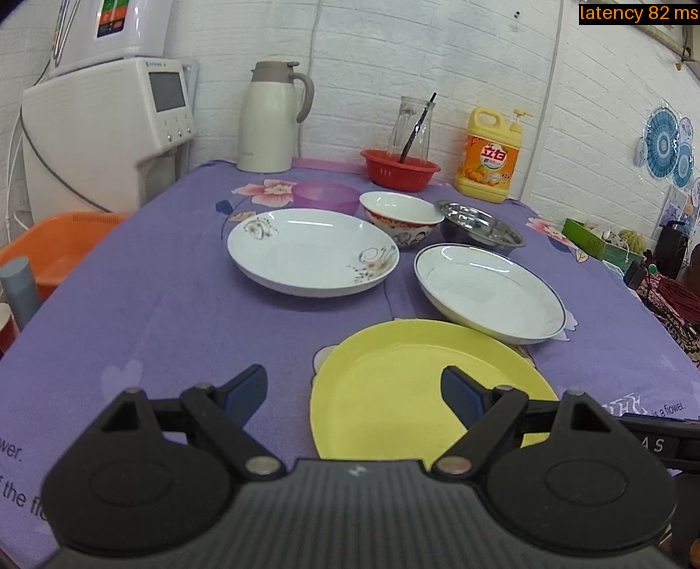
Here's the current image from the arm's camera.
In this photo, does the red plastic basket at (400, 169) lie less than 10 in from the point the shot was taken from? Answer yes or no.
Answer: no
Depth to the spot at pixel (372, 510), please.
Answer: about 1.9 in
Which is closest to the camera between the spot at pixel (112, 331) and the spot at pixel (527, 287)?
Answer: the spot at pixel (112, 331)
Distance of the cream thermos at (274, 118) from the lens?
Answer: about 24.0 in
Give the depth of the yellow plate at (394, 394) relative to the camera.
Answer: about 8.7 in
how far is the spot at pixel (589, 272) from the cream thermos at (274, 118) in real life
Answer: about 27.7 in
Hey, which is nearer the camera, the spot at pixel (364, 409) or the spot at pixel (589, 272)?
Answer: the spot at pixel (364, 409)
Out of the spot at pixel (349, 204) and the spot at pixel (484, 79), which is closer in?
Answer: the spot at pixel (349, 204)
